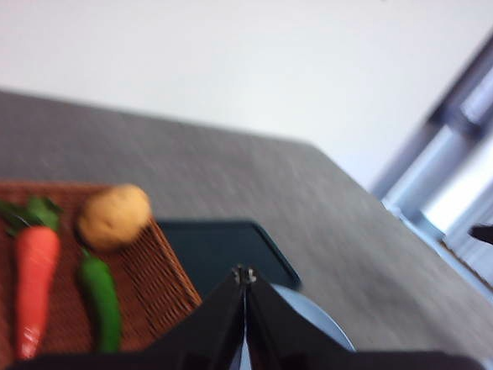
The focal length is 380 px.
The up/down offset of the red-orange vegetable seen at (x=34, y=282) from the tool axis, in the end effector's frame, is 12.1 centimeters down.
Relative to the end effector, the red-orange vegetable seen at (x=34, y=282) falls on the left.
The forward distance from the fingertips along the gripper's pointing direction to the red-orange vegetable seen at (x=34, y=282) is 19.0 centimeters.
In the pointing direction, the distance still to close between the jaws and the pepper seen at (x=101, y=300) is 20.0 centimeters.
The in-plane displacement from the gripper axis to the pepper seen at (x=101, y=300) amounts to 13.9 centimeters to the left and 14.8 centimeters down.
